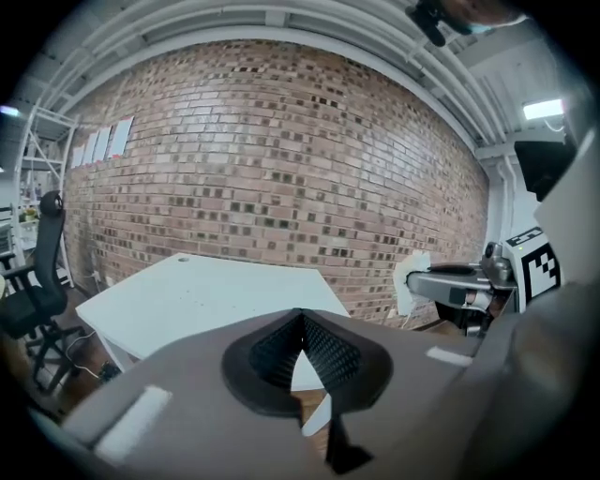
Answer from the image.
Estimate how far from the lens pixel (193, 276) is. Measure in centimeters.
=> About 47.3 centimeters.
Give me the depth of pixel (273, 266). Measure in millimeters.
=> About 738 millimeters.
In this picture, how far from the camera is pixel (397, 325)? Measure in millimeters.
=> About 1044 millimeters.
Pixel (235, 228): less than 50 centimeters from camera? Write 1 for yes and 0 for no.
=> 0
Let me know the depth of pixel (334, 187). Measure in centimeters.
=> About 74.8 centimeters.
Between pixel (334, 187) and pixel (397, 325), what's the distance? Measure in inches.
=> About 52.9 inches.
